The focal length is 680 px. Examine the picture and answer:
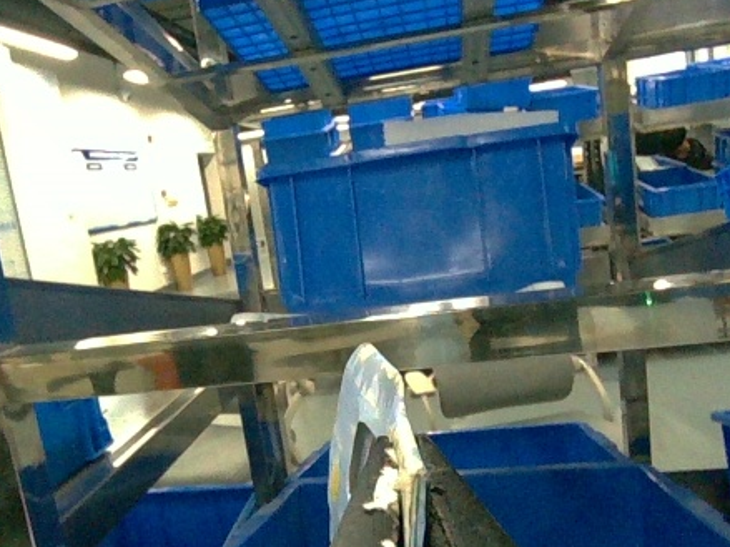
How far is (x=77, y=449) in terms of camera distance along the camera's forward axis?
830mm

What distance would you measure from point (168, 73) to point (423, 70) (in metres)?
0.40

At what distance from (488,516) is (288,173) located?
71.2 centimetres

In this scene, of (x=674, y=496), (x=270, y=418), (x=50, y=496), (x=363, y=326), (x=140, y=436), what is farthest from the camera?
(x=270, y=418)

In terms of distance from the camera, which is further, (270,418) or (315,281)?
(270,418)

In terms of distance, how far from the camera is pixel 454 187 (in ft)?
2.42

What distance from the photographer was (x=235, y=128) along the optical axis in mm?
1173

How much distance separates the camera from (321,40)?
3.131ft

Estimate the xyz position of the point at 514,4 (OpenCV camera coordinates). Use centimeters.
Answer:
(20.4, -36.7, 94.1)

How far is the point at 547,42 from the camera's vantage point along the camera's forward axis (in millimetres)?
1053

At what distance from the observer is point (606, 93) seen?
1.10 m

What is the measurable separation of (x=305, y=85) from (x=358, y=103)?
99 mm

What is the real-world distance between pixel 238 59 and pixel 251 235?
30.8 cm

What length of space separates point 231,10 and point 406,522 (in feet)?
2.92

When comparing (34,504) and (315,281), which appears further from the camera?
(315,281)

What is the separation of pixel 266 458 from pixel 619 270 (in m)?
0.72

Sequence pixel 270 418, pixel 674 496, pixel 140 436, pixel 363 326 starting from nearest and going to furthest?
pixel 363 326, pixel 674 496, pixel 140 436, pixel 270 418

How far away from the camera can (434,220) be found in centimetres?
74.3

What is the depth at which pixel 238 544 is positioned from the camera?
683 mm

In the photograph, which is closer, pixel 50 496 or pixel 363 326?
pixel 363 326

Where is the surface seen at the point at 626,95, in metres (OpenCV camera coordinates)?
(0.418, -0.285, 1.104)

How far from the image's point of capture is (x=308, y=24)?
0.88m

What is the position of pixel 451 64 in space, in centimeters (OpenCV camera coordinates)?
(13.4, -32.5, 106.5)
